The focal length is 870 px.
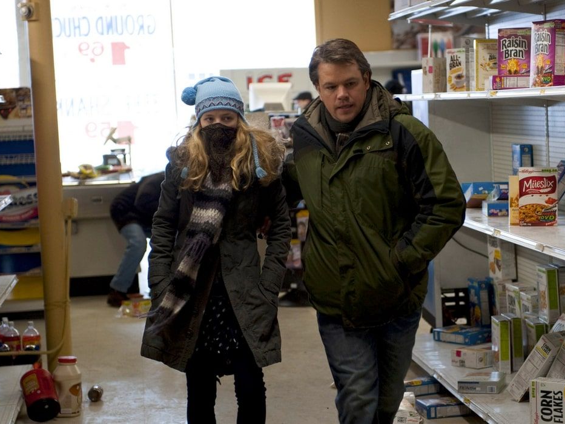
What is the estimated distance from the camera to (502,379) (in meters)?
4.07

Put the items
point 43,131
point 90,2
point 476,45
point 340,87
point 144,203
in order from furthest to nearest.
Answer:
point 90,2 > point 144,203 > point 43,131 > point 476,45 > point 340,87

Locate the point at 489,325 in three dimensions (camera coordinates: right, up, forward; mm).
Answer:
(1166, -639, 4878)

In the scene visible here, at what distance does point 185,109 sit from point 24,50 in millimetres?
1737

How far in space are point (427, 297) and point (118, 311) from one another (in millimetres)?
2867

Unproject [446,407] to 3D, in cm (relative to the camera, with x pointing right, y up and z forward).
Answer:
(81, -96, 427)

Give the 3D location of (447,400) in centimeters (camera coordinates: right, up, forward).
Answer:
(82, -94, 433)

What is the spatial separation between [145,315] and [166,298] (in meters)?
0.32

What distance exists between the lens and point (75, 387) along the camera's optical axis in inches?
181

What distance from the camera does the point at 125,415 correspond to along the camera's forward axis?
15.1ft

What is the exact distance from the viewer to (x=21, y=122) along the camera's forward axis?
6860mm

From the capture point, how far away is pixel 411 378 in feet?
16.1

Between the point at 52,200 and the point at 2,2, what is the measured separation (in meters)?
4.30

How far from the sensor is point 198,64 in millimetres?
9555

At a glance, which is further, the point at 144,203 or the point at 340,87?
the point at 144,203

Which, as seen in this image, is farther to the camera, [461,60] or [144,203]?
[144,203]

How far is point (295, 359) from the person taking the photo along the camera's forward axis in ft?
18.2

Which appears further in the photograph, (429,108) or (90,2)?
(90,2)

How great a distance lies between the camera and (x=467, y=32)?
32.8ft

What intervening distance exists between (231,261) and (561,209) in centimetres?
187

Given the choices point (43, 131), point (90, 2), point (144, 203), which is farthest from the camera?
point (90, 2)

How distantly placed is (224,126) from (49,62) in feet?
7.62

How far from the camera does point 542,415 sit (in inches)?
134
